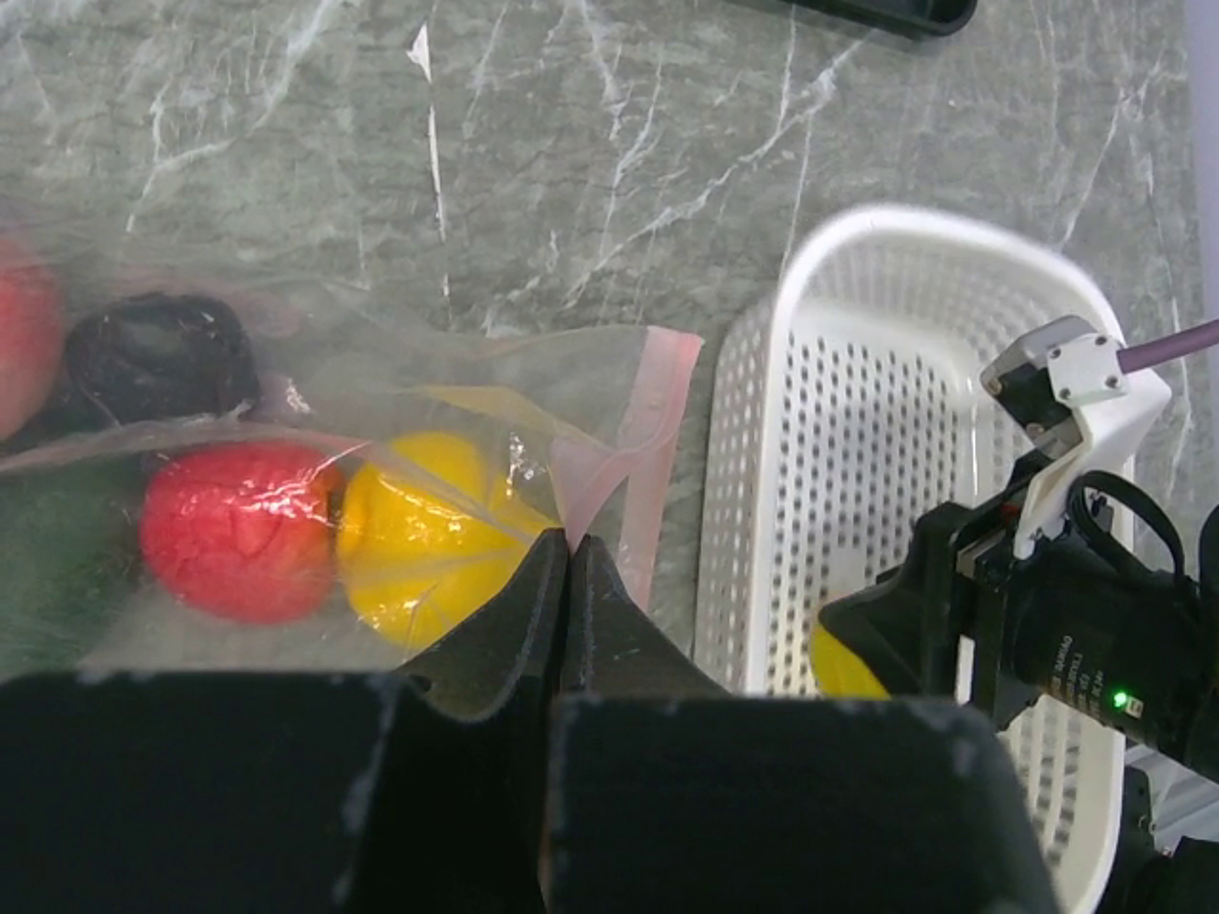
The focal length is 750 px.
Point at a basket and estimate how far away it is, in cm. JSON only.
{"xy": [852, 419], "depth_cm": 42.3}
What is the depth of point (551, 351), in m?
0.355
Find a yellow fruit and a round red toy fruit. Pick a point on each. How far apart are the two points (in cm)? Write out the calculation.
Yellow fruit: at (421, 562), depth ≈ 24.5 cm
Round red toy fruit: at (235, 528), depth ≈ 23.7 cm
Difference across the image ≈ 5.9 cm
Depth difference = 24.5 − 23.7 = 0.8 cm
Distance = √(difference across the image² + depth difference²) = √(5.9² + 0.8²) = 6.0 cm
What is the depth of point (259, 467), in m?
0.245
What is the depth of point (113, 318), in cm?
28.2
